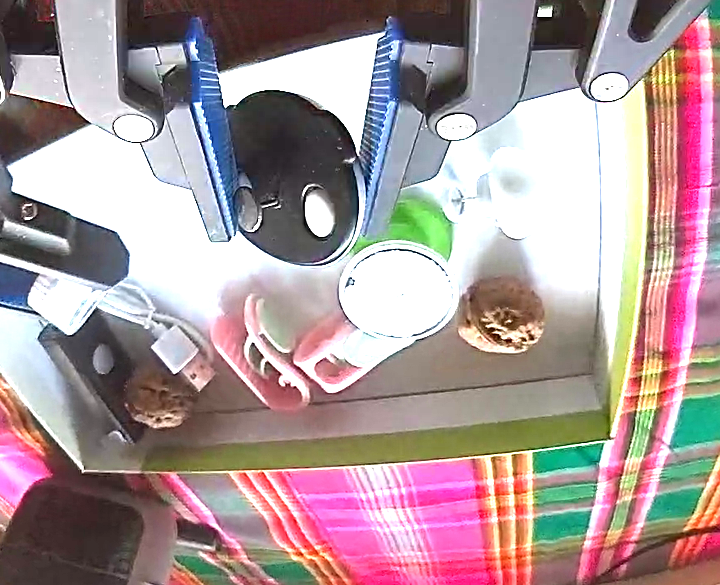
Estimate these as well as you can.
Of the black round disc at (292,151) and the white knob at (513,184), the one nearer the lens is the black round disc.
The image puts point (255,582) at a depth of 35.4cm.
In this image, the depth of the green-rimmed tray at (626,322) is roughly 14.6cm.
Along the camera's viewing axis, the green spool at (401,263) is 14.0cm out.
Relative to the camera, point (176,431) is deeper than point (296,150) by 11.9cm.
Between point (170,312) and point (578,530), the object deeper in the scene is point (578,530).
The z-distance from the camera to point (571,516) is 25.9cm.
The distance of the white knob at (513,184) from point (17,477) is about 38.1cm.
